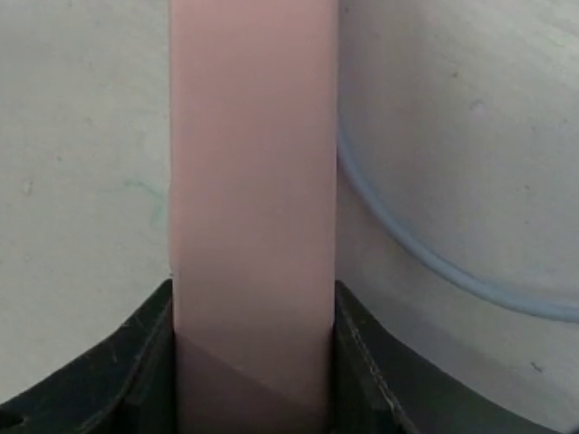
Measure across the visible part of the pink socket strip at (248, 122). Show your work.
True size: about 2.7 cm
Endpoints: (173, 122), (335, 122)
Apparent size = 335 - 173 = 162 px
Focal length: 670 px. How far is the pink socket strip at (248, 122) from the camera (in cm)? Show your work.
Distance from the camera = focal length * true size / apparent size = 670 * 2.7 / 162 = 11.2 cm
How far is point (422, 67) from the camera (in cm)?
13.9
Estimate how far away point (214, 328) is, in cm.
11.3
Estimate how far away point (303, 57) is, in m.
0.111
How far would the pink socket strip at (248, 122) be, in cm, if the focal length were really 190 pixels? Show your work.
Distance from the camera = focal length * true size / apparent size = 190 * 2.7 / 162 = 3.2 cm
